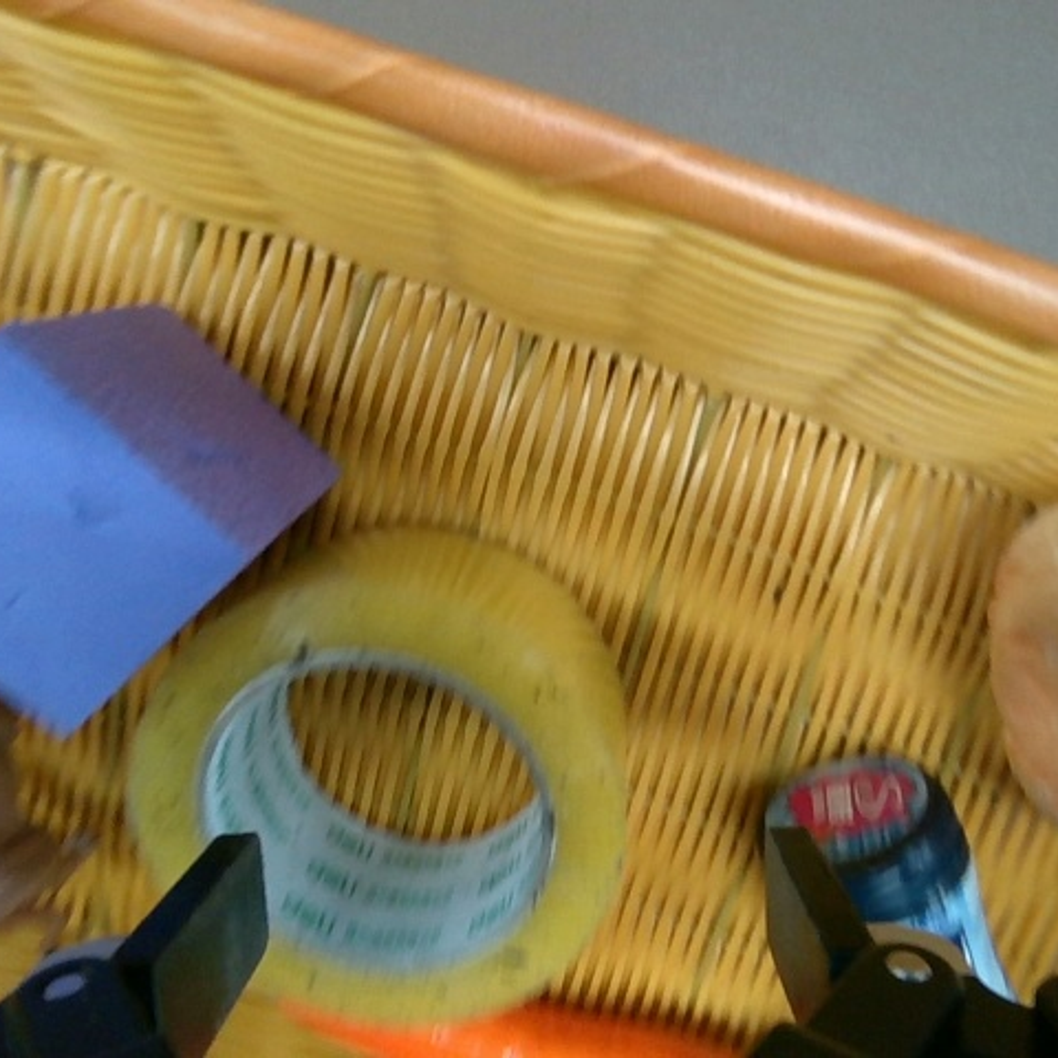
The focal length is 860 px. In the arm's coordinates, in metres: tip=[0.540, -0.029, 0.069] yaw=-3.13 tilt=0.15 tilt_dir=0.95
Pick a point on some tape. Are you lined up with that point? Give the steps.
Tape: pixel (395, 931)
Going straight down, the gripper lands at: (531, 784)
Error right in the image ≈ -0.038 m
Error up in the image ≈ -0.050 m
Image right, in the arm's axes = (cos(yaw), sin(yaw)) = (cos(-3.13), sin(-3.13)) = (-1.000, -0.012)
Image up, in the arm's axes = (-sin(yaw), cos(yaw)) = (0.012, -1.000)
Move = error right * image right + error up * image up = -0.038 * (-1.000, -0.012) + (-0.050) * (0.012, -1.000) = (0.037, 0.050) m
Goal = tip + move = (0.540, -0.029) + (0.037, 0.050) = (0.577, 0.021) m
Distance to move = sqrt(0.037^2 + 0.050^2) = 0.062 m
Lined up (within 0.02 m)? 0.062 >= 0.02, so no
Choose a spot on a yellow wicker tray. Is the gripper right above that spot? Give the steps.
Yellow wicker tray: pixel (768, 408)
Going straight down, the gripper lands at: (531, 784)
Error right in the image ≈ 0.054 m
Error up in the image ≈ 0.077 m
Image right, in the arm's axes = (cos(yaw), sin(yaw)) = (cos(-3.13), sin(-3.13)) = (-1.000, -0.012)
Image up, in the arm's axes = (-sin(yaw), cos(yaw)) = (0.012, -1.000)
Move = error right * image right + error up * image up = 0.054 * (-1.000, -0.012) + 0.077 * (0.012, -1.000) = (-0.053, -0.078) m
Goal = tip + move = (0.540, -0.029) + (-0.053, -0.078) = (0.487, -0.107) m
Distance to move = sqrt((-0.053)^2 + (-0.078)^2) = 0.094 m
Lined up (within 0.02 m)? 0.094 >= 0.02, so no
